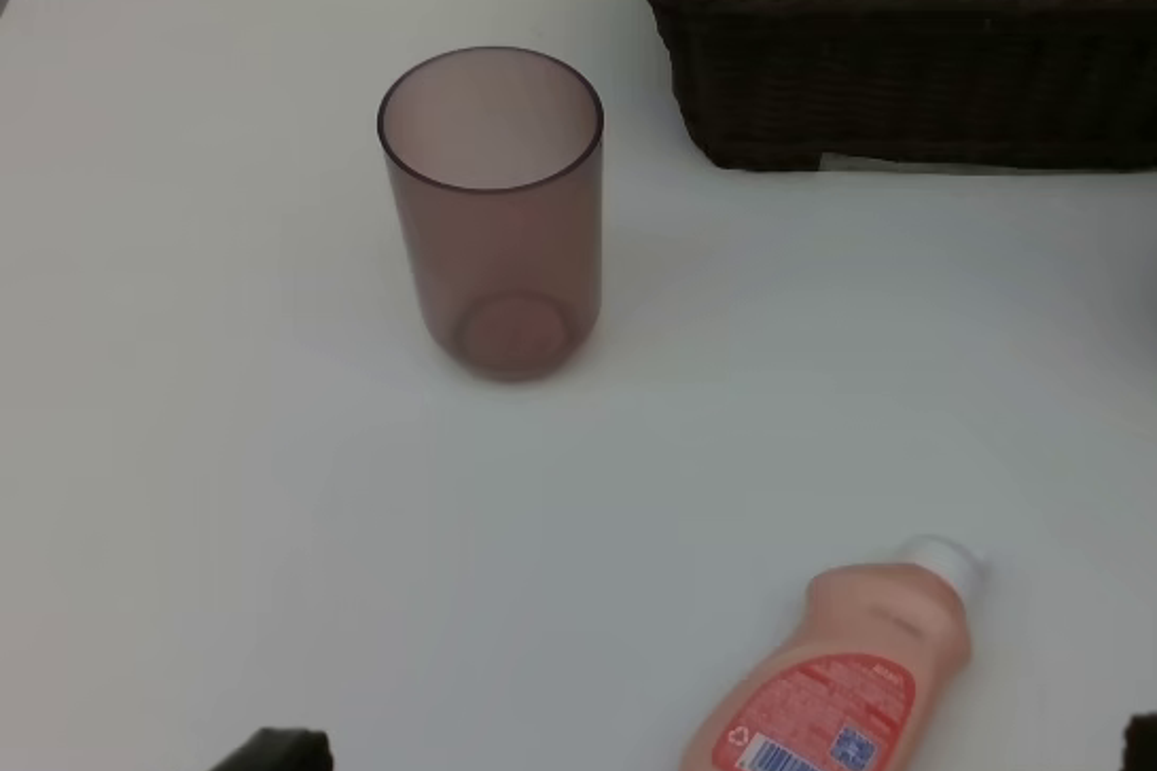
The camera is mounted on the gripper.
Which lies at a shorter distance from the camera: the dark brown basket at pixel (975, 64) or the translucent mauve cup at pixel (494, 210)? The translucent mauve cup
